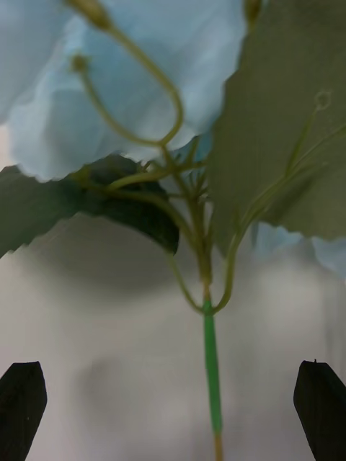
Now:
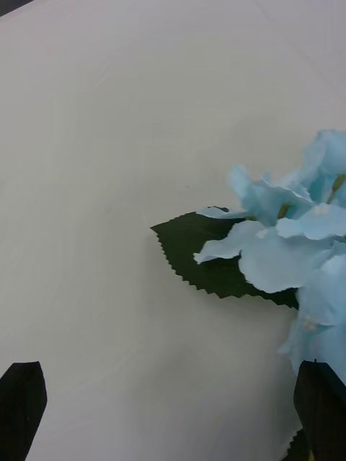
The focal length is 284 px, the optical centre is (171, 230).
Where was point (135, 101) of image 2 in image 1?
out of view
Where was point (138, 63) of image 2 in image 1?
out of view
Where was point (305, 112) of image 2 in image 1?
out of view
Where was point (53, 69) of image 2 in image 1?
out of view
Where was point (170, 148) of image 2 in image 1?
out of view
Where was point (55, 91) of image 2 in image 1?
out of view
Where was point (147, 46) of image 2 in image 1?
out of view
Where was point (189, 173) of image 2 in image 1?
out of view
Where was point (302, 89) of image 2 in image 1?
out of view
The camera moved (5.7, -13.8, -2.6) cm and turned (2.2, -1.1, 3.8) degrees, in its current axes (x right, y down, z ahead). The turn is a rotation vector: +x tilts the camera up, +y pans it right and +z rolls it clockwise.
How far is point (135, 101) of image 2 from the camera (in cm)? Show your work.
In image 1: out of view, so can't triangulate
Depth by eye ≈ 22.6 cm
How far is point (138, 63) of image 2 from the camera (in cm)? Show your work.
In image 1: out of view, so can't triangulate
Depth by eye ≈ 23.3 cm
